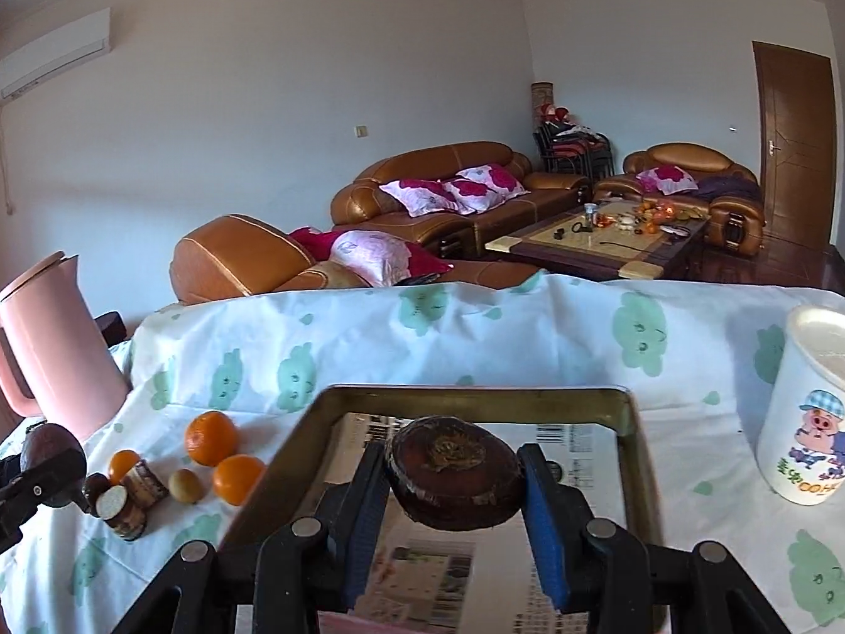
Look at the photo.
Need the closer of the small yellow-green fruit @ (187, 486) and the flat dark brown fruit @ (455, 480) to the camera. The flat dark brown fruit
Width of the flat dark brown fruit @ (455, 480) please. ~3.8 cm
distance from camera to the white cloth @ (634, 331)? ~26.6 cm
Looking at this photo, what's the depth of the box @ (477, 405)? ~24.2 cm
